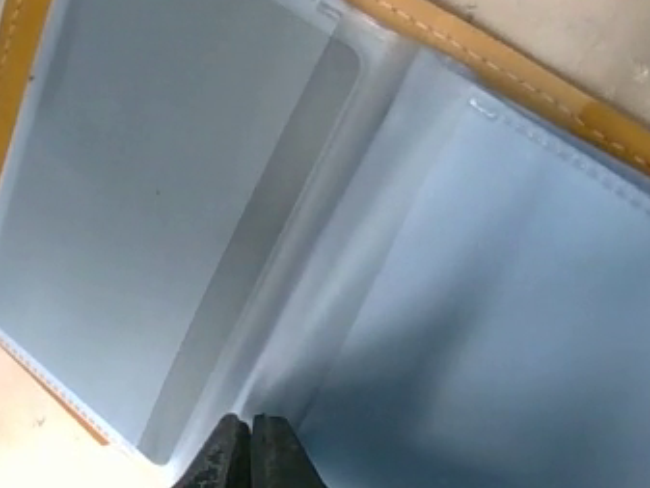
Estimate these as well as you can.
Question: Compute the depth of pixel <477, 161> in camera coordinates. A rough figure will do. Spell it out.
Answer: One hundred twenty millimetres.

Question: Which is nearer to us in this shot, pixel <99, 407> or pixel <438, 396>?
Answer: Pixel <438, 396>.

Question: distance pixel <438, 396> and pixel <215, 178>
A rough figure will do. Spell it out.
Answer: Fifty-one millimetres.

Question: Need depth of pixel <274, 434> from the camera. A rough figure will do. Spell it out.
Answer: One hundred twenty-seven millimetres.

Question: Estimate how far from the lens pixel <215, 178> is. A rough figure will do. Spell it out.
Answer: One hundred forty millimetres.

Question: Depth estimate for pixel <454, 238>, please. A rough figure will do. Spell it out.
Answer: One hundred twenty-two millimetres.

